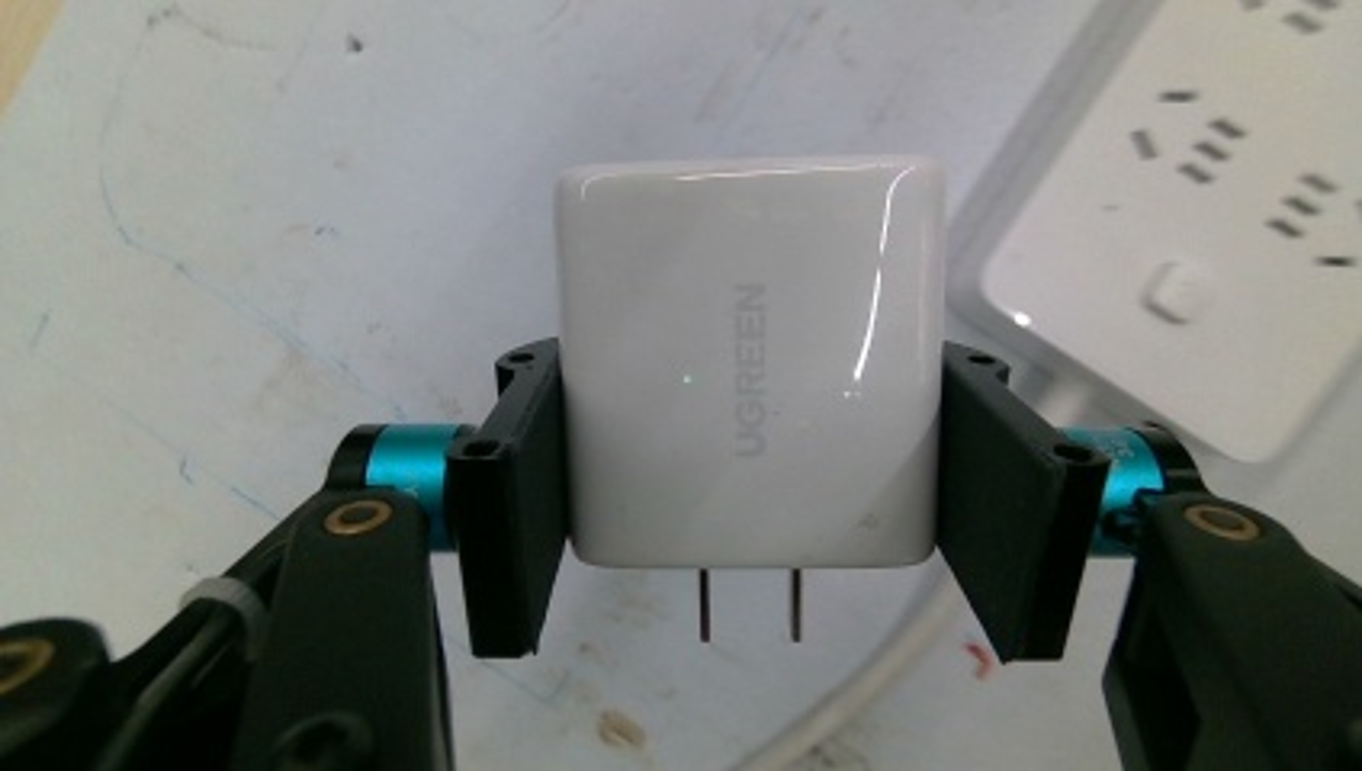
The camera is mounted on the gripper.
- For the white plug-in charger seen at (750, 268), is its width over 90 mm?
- No.
